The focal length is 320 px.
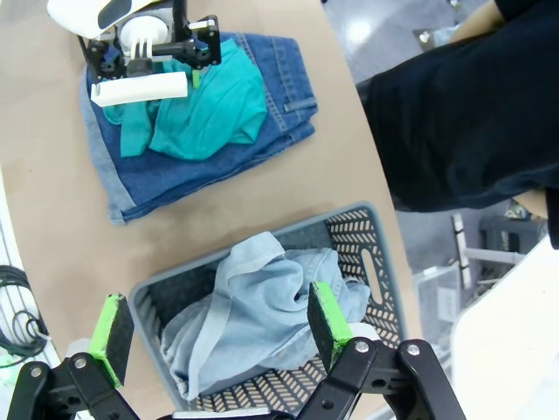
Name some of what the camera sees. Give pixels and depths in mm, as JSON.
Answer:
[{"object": "pale denim", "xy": [262, 315], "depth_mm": 304}]

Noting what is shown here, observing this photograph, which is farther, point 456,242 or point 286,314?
point 456,242

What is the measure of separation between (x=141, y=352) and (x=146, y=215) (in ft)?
0.665

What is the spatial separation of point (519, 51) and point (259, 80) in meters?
0.377

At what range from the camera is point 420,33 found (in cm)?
152.3

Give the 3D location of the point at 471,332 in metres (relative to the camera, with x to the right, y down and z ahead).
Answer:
(0.452, 0.276, 0.612)

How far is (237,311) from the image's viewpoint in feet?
1.023

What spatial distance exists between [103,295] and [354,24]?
165.1cm

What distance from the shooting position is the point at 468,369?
0.616 m

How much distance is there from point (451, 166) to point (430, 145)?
0.056 m

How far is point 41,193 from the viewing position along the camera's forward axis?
362 mm

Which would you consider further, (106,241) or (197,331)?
(106,241)

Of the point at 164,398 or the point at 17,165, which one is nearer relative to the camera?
the point at 17,165

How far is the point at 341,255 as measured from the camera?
46.5 centimetres

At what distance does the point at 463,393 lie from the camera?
61.5cm

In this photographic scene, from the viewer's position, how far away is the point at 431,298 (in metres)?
1.433

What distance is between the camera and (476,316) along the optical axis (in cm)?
61.6

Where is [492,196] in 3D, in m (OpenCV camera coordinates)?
(0.365, -0.034, 0.455)
